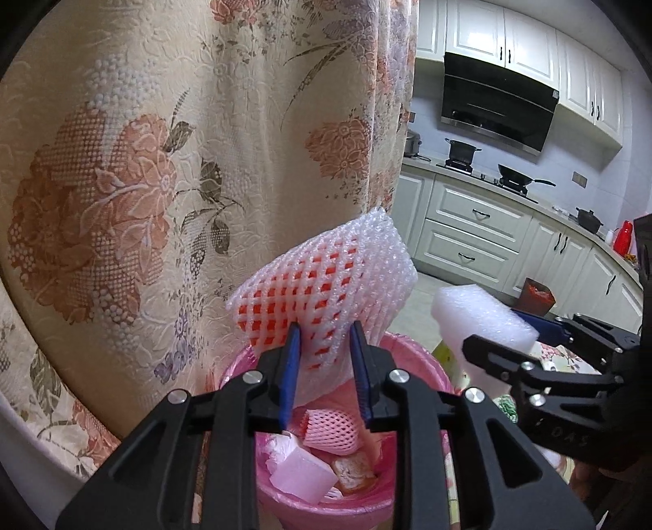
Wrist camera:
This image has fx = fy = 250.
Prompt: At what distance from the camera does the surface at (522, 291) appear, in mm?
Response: 1368 millimetres

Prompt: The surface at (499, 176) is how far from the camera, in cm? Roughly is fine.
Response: 153 centimetres

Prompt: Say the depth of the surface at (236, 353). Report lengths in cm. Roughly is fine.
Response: 24 centimetres

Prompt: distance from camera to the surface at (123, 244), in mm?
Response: 78 millimetres

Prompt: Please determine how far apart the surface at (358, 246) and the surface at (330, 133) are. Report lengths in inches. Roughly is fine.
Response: 6 inches

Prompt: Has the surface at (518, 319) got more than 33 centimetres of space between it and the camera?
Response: no

